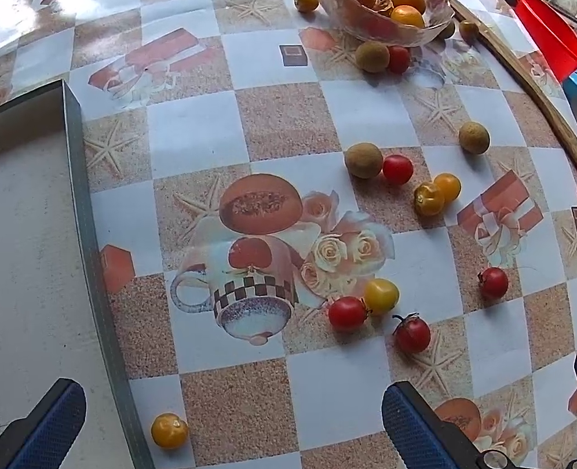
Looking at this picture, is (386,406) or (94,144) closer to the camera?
(386,406)

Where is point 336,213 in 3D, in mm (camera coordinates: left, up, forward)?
(-33, 15, 239)

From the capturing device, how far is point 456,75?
0.29 meters

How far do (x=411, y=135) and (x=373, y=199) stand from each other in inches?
2.69

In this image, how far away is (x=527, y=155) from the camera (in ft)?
0.93

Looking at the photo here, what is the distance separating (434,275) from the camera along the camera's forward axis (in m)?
0.24

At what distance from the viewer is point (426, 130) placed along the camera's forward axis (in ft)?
0.88

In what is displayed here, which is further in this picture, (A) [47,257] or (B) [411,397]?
(A) [47,257]

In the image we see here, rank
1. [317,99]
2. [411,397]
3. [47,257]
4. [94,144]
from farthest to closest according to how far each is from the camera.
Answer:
[317,99]
[94,144]
[47,257]
[411,397]

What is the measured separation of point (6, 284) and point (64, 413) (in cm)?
17.5

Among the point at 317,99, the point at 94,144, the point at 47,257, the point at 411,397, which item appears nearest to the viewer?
the point at 411,397

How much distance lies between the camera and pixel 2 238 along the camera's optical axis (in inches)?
7.82

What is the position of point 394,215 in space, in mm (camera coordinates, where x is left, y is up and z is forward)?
(-74, 14, 243)

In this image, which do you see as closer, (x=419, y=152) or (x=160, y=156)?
(x=160, y=156)

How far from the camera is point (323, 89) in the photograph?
0.26 meters

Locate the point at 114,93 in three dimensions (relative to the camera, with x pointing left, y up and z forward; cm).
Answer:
(13.1, 11.6, 24.3)

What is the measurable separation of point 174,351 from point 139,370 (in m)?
0.03

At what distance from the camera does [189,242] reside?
0.22m

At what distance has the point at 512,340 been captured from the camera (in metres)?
0.23

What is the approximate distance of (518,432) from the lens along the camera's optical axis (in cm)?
21.0

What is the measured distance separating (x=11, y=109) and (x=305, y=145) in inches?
8.90

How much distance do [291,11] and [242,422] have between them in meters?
0.34

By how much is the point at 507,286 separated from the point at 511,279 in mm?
23
